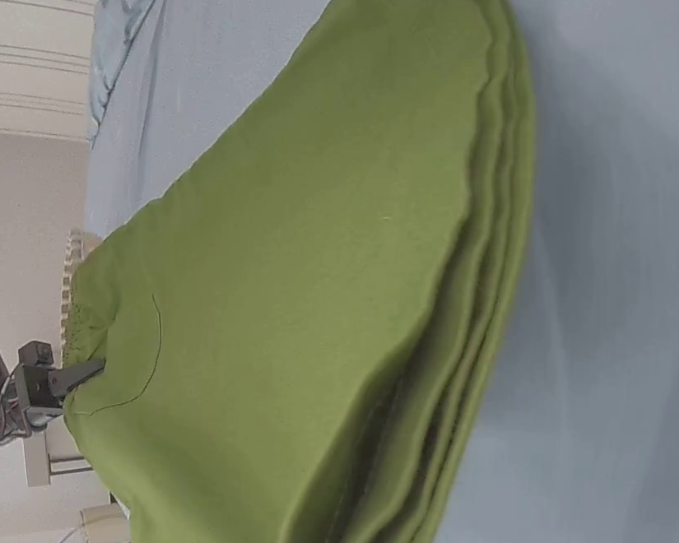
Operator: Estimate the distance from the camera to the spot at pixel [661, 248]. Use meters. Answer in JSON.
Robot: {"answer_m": 0.09}
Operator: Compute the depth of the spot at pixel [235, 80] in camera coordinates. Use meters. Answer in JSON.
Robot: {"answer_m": 0.32}
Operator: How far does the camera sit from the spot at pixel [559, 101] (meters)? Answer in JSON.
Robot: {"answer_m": 0.12}
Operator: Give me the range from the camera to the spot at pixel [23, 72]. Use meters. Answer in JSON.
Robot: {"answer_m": 1.60}
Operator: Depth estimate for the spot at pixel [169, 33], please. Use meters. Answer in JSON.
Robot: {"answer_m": 0.53}
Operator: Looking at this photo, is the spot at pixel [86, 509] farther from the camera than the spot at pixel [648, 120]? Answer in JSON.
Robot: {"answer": true}
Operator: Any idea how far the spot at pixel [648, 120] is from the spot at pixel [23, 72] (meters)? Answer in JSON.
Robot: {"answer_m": 2.28}
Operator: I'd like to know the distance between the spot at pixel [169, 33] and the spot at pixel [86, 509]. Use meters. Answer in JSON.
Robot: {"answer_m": 3.48}
